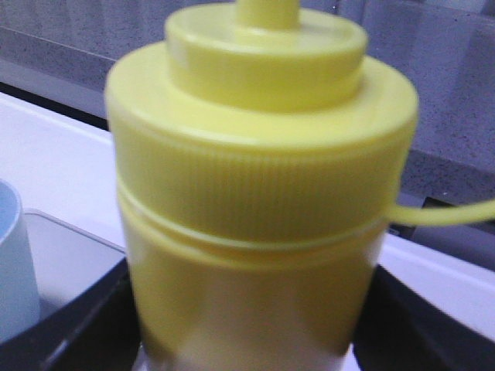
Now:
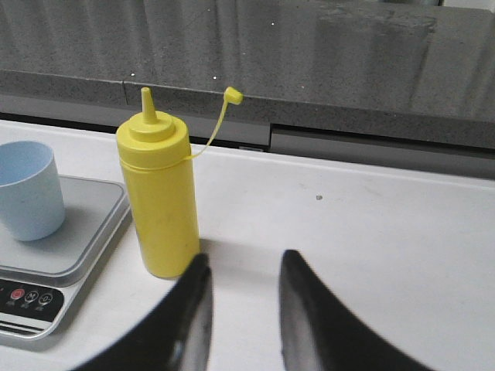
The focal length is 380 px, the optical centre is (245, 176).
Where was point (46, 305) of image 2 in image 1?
out of view
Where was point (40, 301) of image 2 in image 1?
out of view
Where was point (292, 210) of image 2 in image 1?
out of view
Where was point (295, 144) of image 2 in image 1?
[464, 239]
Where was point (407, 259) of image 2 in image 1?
out of view
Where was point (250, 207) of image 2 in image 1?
hidden
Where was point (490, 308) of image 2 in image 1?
out of view
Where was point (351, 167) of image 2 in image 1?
out of view
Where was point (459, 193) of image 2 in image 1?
out of view
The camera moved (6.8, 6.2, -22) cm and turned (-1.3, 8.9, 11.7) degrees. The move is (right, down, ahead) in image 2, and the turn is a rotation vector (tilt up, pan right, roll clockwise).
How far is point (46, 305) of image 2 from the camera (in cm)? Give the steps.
Match in image 1: out of view, so can't triangulate
Depth ≈ 35.3 cm
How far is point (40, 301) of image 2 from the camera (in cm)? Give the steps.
Match in image 1: out of view, so can't triangulate
Depth ≈ 35.6 cm
